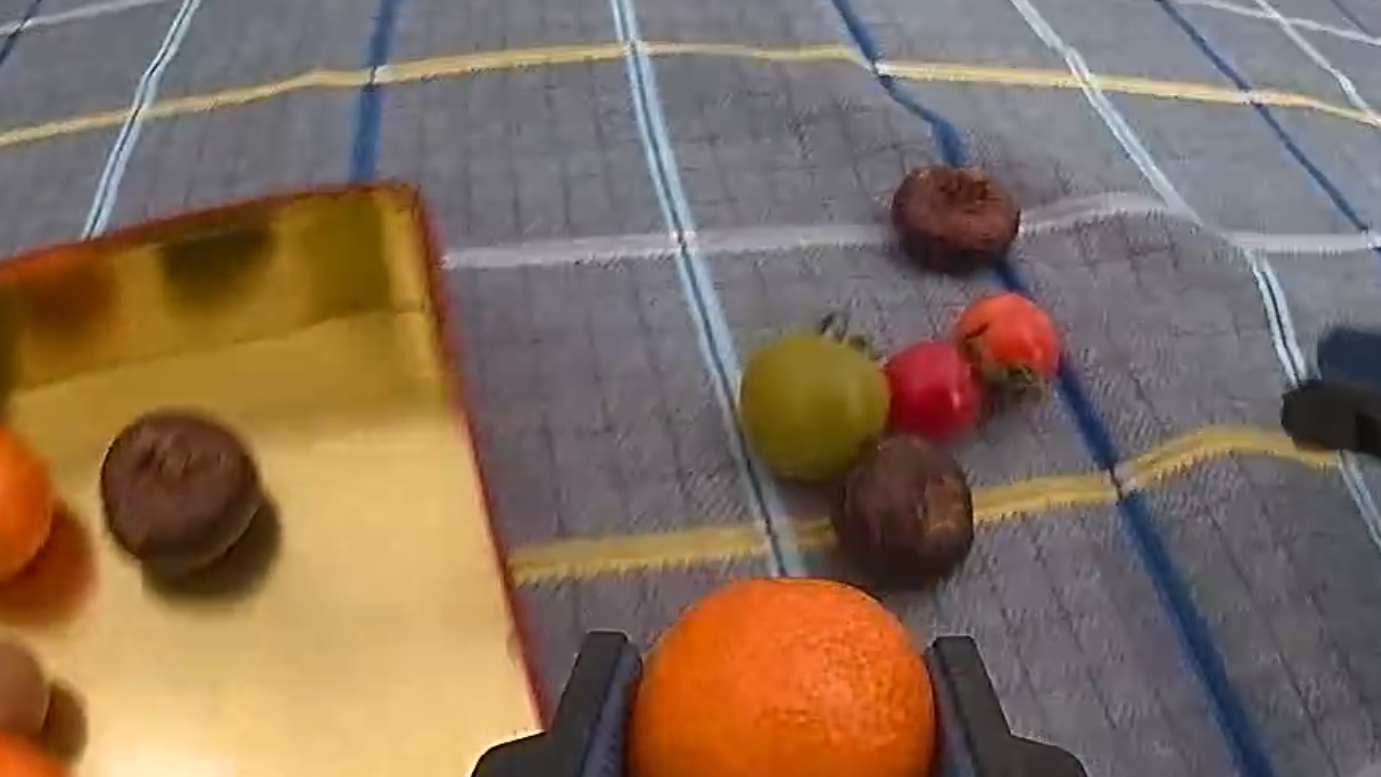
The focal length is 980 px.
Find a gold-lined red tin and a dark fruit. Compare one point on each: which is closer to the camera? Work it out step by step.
Gold-lined red tin: at (391, 286), depth ~ 26.2 cm
Dark fruit: at (903, 509), depth ~ 22.7 cm
Compare the depths: 22.7 < 26.2
Answer: dark fruit
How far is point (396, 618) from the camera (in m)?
0.216
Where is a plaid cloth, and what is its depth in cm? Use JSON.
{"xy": [1090, 48], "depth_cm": 44.8}
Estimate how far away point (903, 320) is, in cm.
30.3
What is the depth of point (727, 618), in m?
0.108
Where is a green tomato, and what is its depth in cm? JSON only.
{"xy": [812, 405], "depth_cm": 23.8}
